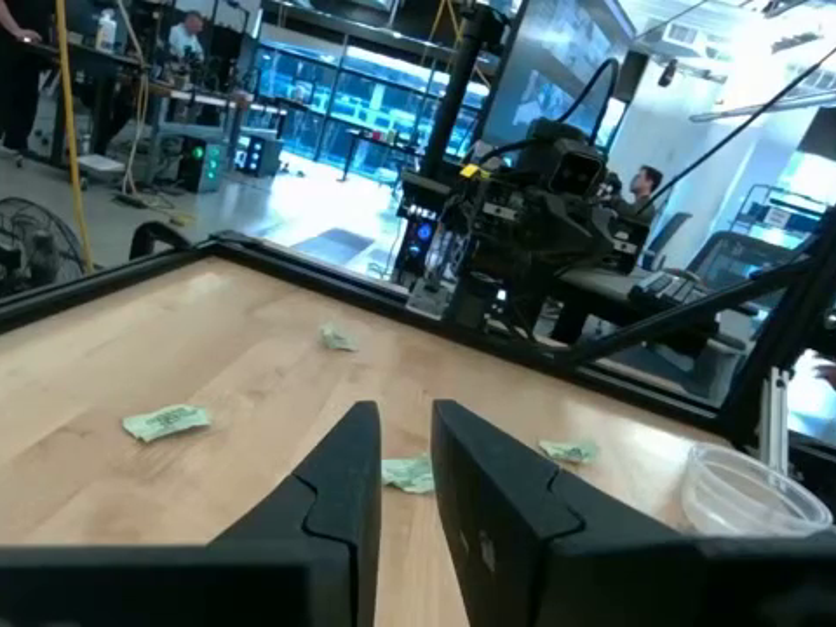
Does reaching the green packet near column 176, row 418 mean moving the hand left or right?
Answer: Left
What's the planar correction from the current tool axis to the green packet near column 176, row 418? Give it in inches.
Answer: 5.4 inches to the left / 5.9 inches down
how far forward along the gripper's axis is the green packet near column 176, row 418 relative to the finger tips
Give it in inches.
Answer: 10.3 inches
